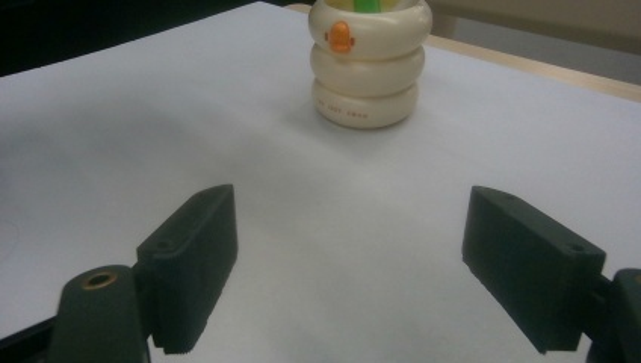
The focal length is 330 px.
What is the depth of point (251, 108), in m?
0.34
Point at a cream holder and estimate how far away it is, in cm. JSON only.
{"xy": [368, 53], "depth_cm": 25.1}
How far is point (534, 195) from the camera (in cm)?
24.0
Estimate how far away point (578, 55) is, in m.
1.70
